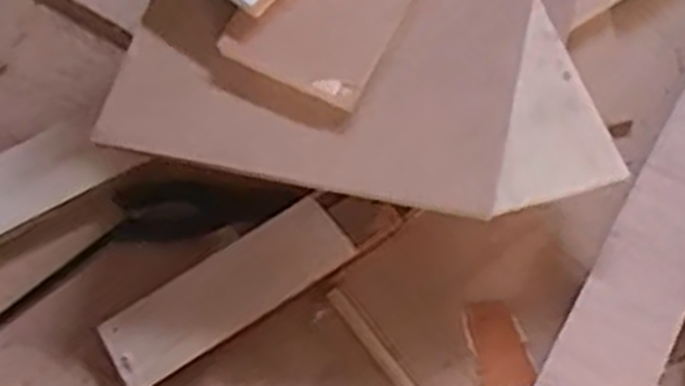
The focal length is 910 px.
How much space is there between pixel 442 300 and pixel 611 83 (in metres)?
0.233

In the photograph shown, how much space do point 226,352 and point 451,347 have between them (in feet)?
0.564

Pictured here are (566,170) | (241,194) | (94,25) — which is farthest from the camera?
(94,25)

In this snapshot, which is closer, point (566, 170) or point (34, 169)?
point (566, 170)

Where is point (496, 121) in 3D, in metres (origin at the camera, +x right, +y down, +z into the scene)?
(0.118, -0.055, 0.691)

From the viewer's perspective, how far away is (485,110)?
2.281 ft

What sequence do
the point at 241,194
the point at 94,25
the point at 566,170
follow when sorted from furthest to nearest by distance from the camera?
the point at 94,25 → the point at 241,194 → the point at 566,170

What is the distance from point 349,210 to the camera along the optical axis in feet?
2.401

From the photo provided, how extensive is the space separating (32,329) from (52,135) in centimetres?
15.7

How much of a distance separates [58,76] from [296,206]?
0.860ft

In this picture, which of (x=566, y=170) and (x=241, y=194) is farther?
(x=241, y=194)

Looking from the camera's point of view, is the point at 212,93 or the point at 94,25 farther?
the point at 94,25

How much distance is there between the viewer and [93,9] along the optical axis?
2.720 ft

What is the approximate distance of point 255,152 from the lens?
2.289 ft

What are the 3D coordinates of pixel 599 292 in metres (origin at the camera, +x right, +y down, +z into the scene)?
(0.197, 0.076, 0.684)

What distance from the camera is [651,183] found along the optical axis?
70.7 centimetres

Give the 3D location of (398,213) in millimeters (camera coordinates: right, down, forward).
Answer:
(45, 17, 732)

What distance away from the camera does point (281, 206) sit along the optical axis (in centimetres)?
74.6

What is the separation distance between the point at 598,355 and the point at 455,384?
110mm

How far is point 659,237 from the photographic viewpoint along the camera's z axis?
0.693m

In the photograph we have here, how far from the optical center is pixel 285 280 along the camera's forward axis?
2.381ft

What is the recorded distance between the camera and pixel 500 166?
678 millimetres
